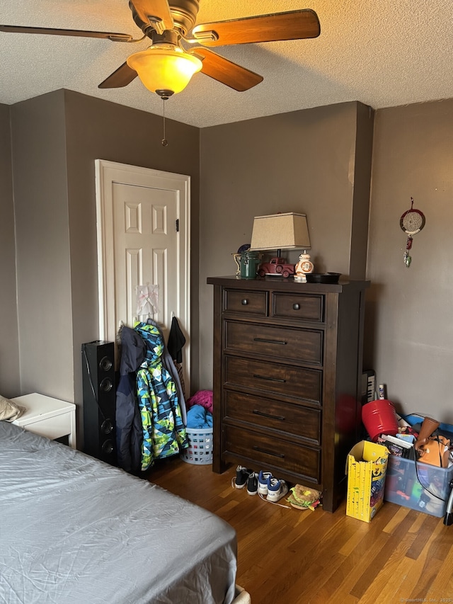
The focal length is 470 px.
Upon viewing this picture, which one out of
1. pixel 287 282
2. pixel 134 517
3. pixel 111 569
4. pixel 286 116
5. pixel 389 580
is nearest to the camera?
pixel 111 569

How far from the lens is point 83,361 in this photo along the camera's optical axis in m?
2.97

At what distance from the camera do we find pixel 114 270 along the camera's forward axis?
3.10m

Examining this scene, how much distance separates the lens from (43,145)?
2.94 m

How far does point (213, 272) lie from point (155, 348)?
0.88 m

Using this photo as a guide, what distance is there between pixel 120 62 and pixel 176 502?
2.08 metres

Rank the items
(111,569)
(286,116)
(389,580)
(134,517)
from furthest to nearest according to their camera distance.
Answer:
(286,116) > (389,580) > (134,517) > (111,569)

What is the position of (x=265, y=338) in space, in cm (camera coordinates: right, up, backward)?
(24, -22, -291)

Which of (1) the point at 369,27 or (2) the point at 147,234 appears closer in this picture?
(1) the point at 369,27

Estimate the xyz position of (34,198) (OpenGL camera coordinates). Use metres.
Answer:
(-1.24, 0.67, -3.05)

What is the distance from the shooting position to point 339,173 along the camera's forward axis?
3.08 metres

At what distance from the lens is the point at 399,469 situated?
2812mm

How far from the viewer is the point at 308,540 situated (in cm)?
252

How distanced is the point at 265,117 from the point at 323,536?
271 cm

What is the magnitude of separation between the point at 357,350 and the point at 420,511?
3.29 feet

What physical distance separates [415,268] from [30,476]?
254 cm

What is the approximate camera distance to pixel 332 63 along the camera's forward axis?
7.64ft

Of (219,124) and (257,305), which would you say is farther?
(219,124)

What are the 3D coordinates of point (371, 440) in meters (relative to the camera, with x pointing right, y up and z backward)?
(0.92, -0.88, -3.00)

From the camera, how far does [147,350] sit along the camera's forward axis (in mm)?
3193

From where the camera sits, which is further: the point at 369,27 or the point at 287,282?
the point at 287,282

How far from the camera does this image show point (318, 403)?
2754mm

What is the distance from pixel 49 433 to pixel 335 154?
2510 millimetres
